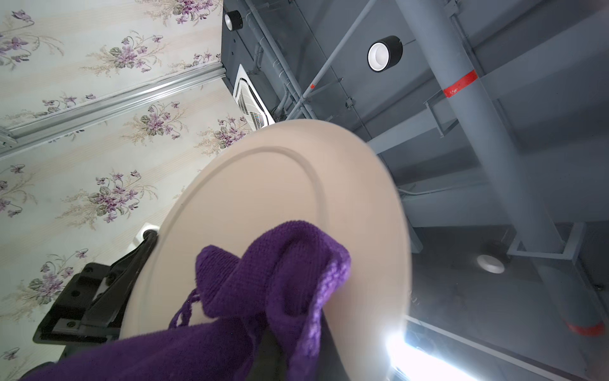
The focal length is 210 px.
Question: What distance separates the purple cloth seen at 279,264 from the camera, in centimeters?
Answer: approx. 8.2 cm

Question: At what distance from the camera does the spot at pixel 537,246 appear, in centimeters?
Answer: approx. 133.2 cm

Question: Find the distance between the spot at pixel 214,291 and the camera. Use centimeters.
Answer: approx. 8.4 cm

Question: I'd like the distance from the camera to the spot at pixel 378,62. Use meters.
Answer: approx. 1.436 m

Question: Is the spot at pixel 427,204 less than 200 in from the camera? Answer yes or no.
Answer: yes

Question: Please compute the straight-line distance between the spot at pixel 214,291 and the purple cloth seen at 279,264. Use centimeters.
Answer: approx. 2.8 cm

